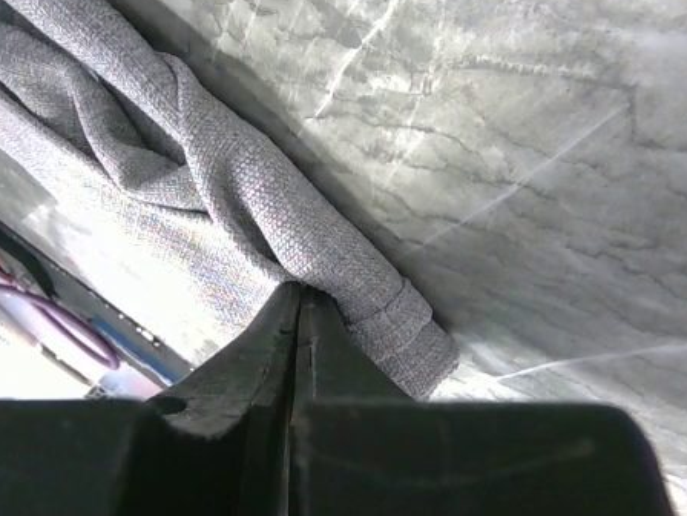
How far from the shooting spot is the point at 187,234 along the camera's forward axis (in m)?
0.153

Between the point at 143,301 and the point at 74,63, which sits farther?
the point at 143,301

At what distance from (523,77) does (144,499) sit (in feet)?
0.235

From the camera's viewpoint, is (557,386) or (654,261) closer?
(654,261)

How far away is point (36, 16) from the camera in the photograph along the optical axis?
0.124m

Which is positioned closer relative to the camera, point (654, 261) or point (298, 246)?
point (654, 261)

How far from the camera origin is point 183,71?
12.5 centimetres

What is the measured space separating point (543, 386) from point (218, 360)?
82 millimetres

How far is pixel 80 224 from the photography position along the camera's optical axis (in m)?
0.284

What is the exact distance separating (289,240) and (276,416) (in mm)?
56

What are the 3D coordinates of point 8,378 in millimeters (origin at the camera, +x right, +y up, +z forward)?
(-573, -206, 1020)

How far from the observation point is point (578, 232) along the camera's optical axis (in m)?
0.099

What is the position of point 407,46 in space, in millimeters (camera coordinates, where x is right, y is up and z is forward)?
(10, 32, 91)

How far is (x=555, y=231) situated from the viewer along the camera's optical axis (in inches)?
4.01

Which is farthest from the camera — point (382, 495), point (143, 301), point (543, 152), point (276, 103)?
point (143, 301)

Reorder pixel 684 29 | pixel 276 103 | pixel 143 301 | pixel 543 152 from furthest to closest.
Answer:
1. pixel 143 301
2. pixel 276 103
3. pixel 543 152
4. pixel 684 29

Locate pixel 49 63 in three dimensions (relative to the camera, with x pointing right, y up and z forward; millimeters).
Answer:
(-69, 46, 137)

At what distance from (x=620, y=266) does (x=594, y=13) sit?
45 mm

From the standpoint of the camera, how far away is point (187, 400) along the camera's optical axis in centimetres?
7.8

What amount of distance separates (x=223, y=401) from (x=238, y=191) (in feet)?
0.201

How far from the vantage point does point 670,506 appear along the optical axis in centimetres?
3.3

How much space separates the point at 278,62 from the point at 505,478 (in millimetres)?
94

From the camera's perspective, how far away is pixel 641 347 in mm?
112
